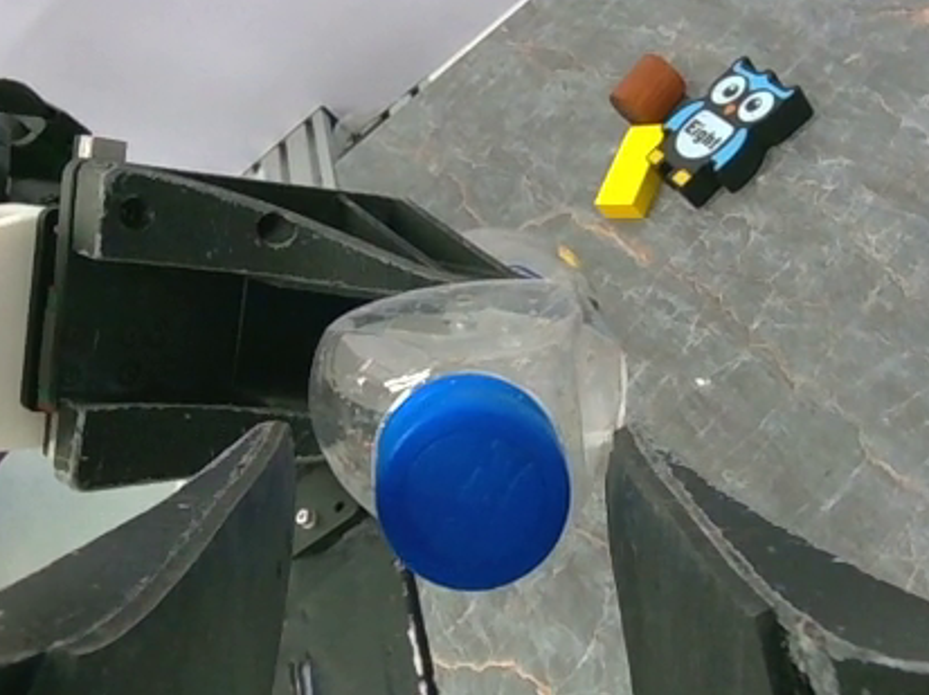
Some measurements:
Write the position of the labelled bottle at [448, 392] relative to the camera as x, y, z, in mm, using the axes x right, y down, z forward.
[-2, 10, 148]
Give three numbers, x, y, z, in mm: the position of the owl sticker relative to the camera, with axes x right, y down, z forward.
[133, -100, 449]
